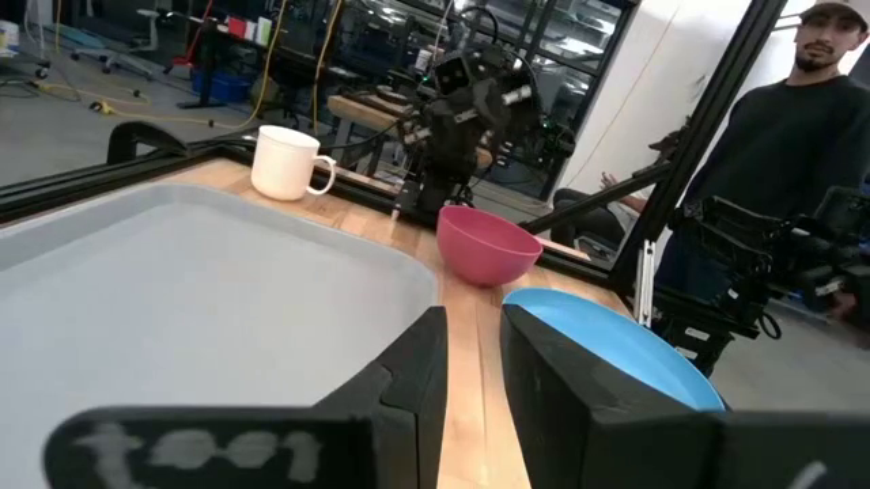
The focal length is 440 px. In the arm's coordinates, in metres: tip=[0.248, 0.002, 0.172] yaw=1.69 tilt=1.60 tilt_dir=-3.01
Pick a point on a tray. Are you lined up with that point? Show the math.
Tray: at (192, 299)
Spot straight below the gripper: below the picture
Error right in the picture ≈ -0.186 m
Error up in the picture ≈ 0.267 m
Picture right, in the arm's axes = (cos(yaw), sin(yaw)) = (cos(1.69), sin(1.69)) = (-0.119, 0.993)
Picture up, in the arm's axes = (-sin(yaw), cos(yaw)) = (-0.993, -0.119)
Move = error right × picture right + error up × picture up = -0.186 × (-0.119, 0.993) + 0.267 × (-0.993, -0.119) = (-0.243, -0.216) m
Target = tip + move = (0.248, 0.002) + (-0.243, -0.216) = (0.005, -0.214) m
Length of the move = √((-0.243)² + (-0.216)²) = 0.325 m
Lined up (within 0.02 m)? 0.325 ≥ 0.02, so no
